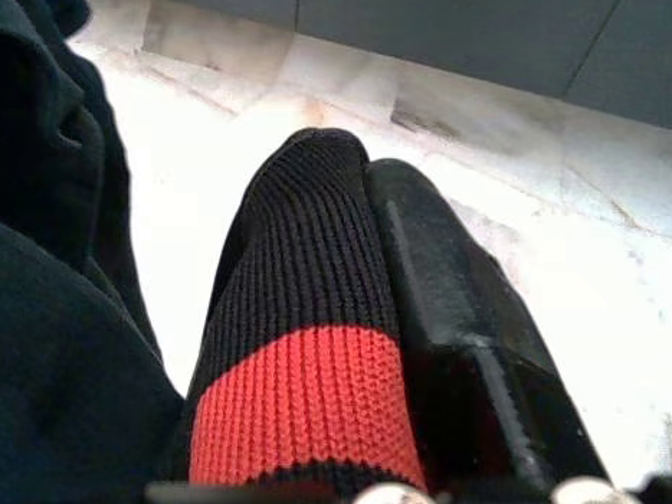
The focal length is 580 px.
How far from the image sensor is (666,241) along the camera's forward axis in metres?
0.95

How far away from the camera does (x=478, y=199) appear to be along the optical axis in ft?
3.16

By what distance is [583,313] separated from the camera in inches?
33.94

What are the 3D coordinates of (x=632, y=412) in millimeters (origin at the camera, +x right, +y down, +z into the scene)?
(381, 207, 787)

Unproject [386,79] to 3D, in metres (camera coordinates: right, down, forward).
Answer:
(0.097, -0.335, 1.133)

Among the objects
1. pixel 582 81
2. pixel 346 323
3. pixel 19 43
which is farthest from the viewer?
pixel 582 81

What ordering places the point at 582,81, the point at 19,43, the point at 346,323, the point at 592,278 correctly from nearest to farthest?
1. the point at 346,323
2. the point at 19,43
3. the point at 582,81
4. the point at 592,278

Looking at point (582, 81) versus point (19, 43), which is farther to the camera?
point (582, 81)

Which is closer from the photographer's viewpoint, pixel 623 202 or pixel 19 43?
pixel 19 43

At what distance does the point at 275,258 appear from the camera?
0.201 ft

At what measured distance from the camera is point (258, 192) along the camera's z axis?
0.249 ft

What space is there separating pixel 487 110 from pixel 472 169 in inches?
6.50

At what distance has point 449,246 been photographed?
64mm

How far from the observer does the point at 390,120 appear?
1.06 meters

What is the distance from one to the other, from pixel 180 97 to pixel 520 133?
628mm

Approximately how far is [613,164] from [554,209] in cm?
16.5

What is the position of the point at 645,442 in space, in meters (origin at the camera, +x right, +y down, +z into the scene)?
(0.385, 0.238, 0.765)

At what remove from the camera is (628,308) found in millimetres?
872

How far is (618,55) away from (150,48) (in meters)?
0.86

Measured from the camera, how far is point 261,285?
0.195ft

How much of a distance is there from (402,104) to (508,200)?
10.98 inches

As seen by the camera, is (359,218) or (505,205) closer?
(359,218)

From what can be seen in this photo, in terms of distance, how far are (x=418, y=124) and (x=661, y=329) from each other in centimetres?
50.1
